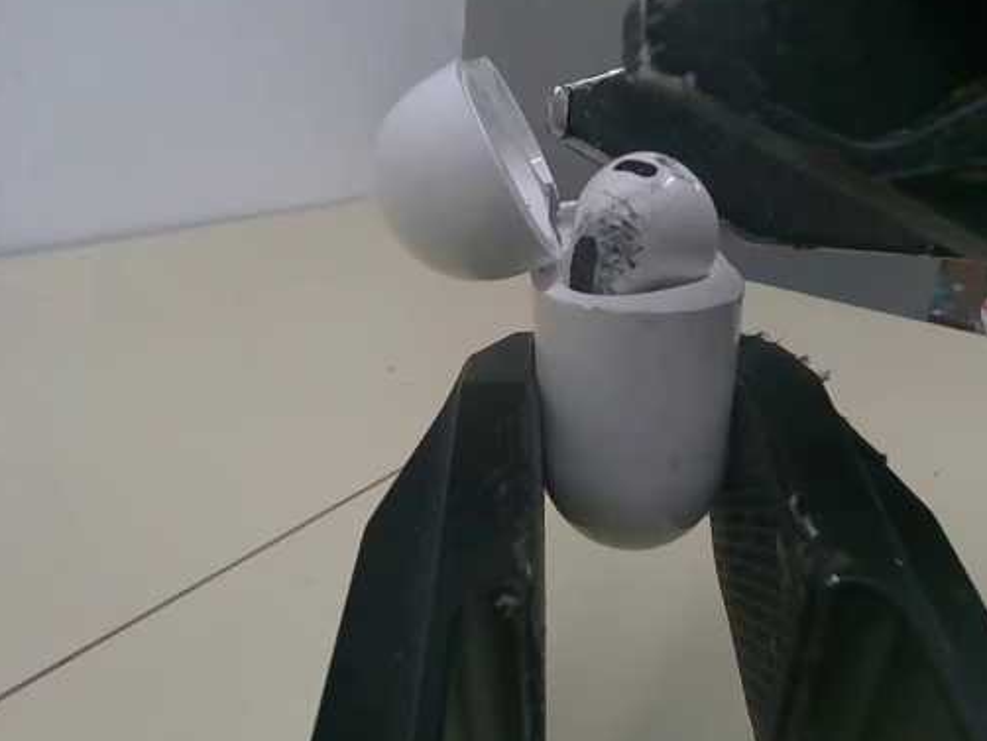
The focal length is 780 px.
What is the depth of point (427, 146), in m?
0.066
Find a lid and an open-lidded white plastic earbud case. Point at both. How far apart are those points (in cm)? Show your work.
Lid: at (466, 191), depth ≈ 6.6 cm
Open-lidded white plastic earbud case: at (632, 364), depth ≈ 6.7 cm
Difference across the image ≈ 2.0 cm
Depth difference = 6.7 - 6.6 = 0.1 cm
Distance = √(difference across the image² + depth difference²) = √(2.0² + 0.1²) = 2.0 cm
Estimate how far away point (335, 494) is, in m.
0.292
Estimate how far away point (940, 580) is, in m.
0.061
